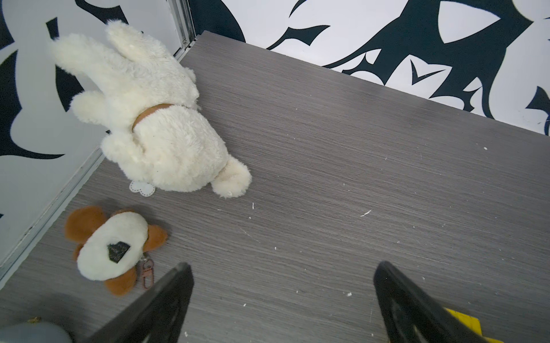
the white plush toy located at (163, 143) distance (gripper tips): 7.7 in
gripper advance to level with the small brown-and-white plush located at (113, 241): 4.0 in
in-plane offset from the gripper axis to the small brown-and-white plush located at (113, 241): 7.6 in left, 3.4 in down
